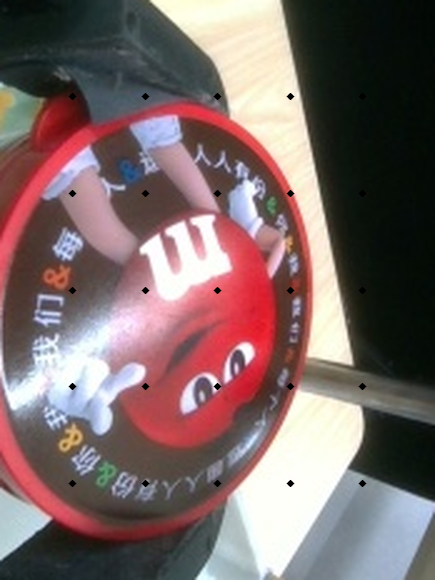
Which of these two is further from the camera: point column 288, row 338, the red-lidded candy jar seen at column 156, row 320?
point column 288, row 338
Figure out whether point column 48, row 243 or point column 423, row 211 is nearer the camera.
point column 48, row 243
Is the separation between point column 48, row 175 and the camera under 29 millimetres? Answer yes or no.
no
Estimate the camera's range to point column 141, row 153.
around 74 millimetres
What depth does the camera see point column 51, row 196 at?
around 66 millimetres
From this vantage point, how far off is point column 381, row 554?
around 2128 millimetres
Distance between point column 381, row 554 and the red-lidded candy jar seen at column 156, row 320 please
around 2367 millimetres
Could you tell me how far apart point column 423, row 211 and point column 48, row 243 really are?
around 1024 millimetres
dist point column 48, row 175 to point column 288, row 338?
around 53 millimetres
